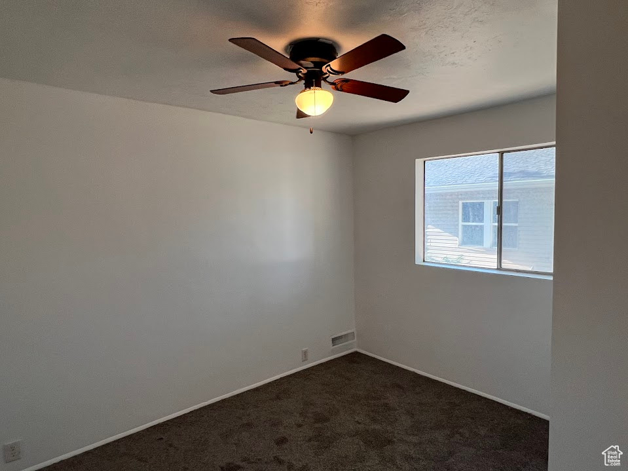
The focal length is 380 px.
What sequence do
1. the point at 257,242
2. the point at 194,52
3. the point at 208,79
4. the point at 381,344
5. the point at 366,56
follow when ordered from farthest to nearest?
1. the point at 381,344
2. the point at 257,242
3. the point at 208,79
4. the point at 194,52
5. the point at 366,56

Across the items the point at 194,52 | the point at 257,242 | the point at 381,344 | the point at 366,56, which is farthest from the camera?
the point at 381,344

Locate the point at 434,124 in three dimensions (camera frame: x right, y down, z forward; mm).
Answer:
(1140, -1047, 3609)

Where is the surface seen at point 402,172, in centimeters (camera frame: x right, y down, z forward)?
(91, -64, 391)

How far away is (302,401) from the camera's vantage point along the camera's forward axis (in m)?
3.32

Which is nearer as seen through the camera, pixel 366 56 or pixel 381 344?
pixel 366 56

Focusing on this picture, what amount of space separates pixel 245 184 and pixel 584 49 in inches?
110

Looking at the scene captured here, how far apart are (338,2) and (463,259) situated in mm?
2747

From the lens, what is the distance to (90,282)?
8.80 ft

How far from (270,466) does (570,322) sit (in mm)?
2149

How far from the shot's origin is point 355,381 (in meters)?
3.70

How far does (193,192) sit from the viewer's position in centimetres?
316

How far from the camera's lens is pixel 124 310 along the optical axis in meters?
2.84

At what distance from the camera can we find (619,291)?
101 centimetres

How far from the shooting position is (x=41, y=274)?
2.48m

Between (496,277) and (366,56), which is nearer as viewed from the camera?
(366,56)

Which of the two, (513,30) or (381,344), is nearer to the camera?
(513,30)

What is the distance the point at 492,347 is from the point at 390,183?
6.02 ft

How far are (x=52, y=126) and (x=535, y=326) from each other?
3.79 m

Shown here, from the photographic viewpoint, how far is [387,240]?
4.11 meters

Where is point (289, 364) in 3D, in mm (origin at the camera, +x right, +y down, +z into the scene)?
(-248, 1319, 3898)

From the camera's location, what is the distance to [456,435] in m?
2.80

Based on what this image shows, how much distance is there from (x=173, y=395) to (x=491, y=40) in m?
3.27
